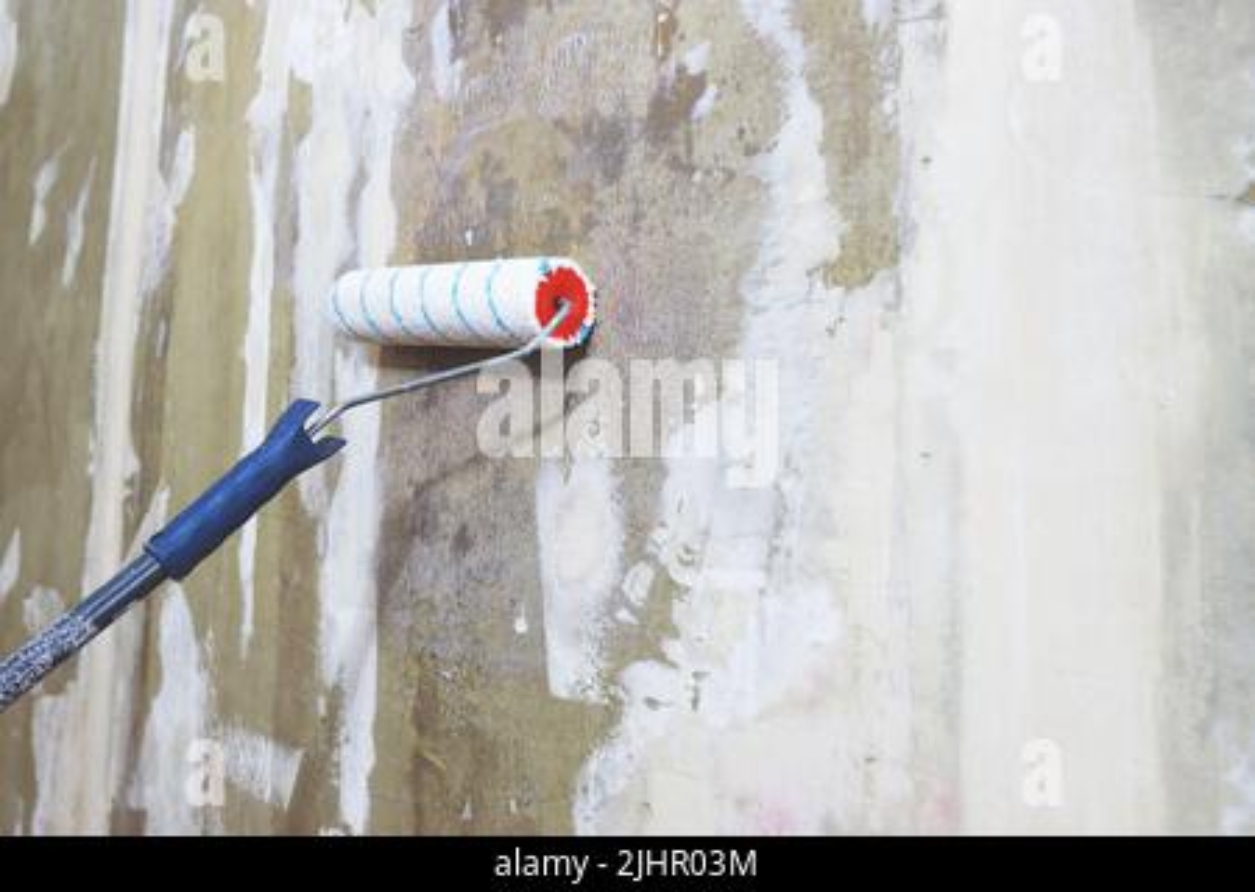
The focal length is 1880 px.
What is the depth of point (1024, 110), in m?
0.992
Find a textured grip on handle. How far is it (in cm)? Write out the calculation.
Location: (241, 491)
Edges: (163, 564), (316, 408)
Size in the image = √((316 - 163)² + (564 - 408)²) = 219 px
Actual size ≈ 12.8 cm
Depth = focal length · actual size / size in the image = 1880 · 12.8 / 219 = 109.9 cm
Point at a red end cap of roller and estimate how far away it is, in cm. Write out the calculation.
Location: (567, 294)
Edges: (556, 268), (575, 344)
Size in the image = √((575 - 556)² + (344 - 268)²) = 78 px
Actual size ≈ 4.6 cm
Depth = focal length · actual size / size in the image = 1880 · 4.6 / 78 = 110.9 cm
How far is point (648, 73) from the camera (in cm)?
112.7
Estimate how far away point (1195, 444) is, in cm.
94.7
